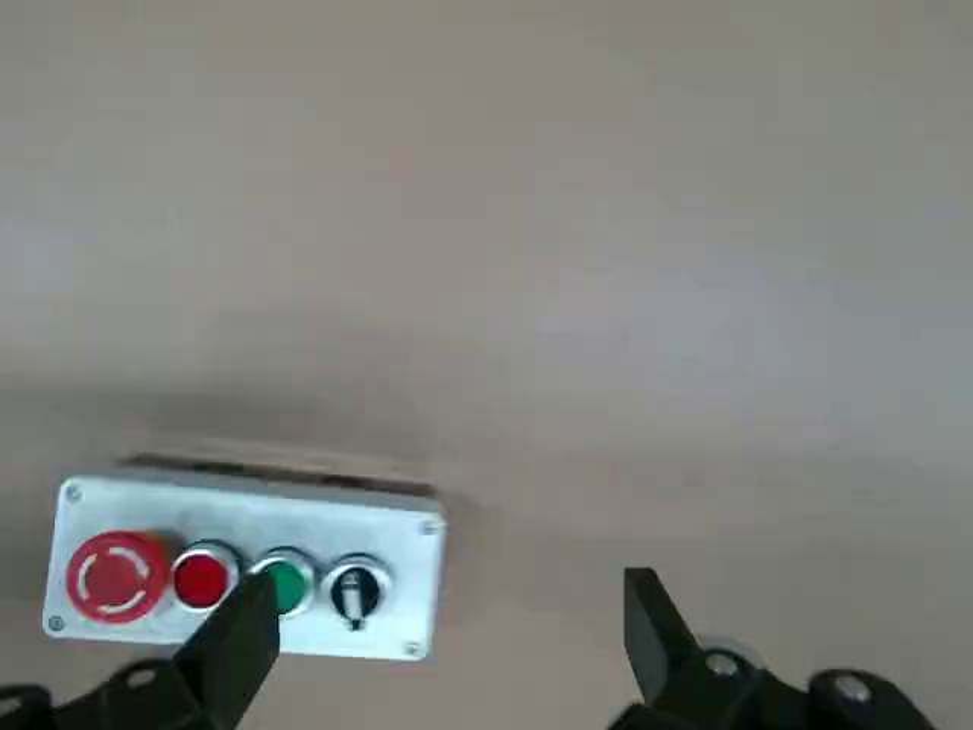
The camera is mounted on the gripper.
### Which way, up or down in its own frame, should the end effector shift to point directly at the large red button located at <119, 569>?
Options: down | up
down

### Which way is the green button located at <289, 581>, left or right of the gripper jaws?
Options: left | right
left

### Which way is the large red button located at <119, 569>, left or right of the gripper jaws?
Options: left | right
left

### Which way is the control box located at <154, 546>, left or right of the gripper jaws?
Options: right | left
left

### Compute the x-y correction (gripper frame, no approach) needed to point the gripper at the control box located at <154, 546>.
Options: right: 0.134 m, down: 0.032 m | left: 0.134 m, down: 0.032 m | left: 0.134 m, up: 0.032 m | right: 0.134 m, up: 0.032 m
left: 0.134 m, down: 0.032 m

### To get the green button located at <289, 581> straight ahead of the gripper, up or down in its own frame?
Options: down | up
down

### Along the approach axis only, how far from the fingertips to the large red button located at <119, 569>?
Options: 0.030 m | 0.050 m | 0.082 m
0.082 m

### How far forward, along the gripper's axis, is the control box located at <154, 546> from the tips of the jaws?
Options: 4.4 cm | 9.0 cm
9.0 cm

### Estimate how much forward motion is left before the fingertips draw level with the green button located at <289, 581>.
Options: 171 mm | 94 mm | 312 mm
94 mm

